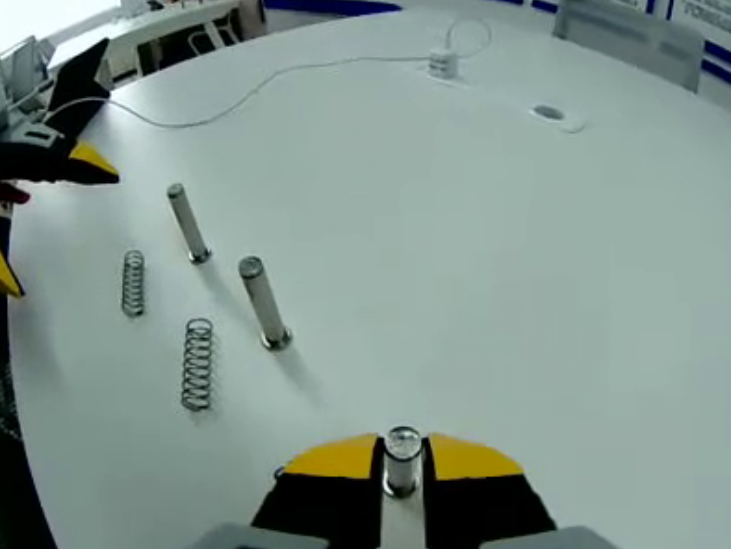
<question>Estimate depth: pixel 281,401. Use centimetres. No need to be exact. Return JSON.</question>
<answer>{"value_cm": 19}</answer>
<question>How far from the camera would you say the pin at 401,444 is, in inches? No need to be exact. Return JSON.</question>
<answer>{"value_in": 5}</answer>
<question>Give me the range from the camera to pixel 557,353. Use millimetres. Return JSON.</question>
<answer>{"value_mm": 196}</answer>
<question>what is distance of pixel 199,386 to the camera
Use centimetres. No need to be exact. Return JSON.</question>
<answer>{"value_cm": 19}</answer>
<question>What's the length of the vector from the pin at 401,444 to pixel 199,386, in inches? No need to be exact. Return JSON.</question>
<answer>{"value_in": 5}</answer>
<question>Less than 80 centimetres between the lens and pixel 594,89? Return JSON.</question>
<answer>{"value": true}</answer>
